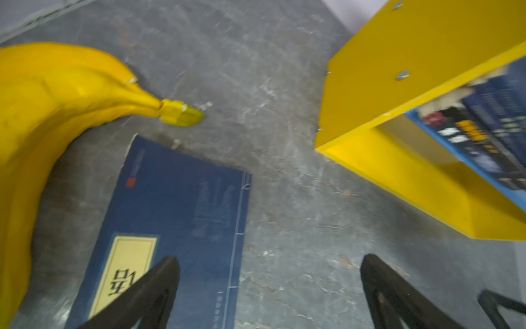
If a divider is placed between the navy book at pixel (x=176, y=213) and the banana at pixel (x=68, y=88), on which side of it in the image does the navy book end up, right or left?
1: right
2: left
1: right
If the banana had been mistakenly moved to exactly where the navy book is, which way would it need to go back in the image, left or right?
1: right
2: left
2: left
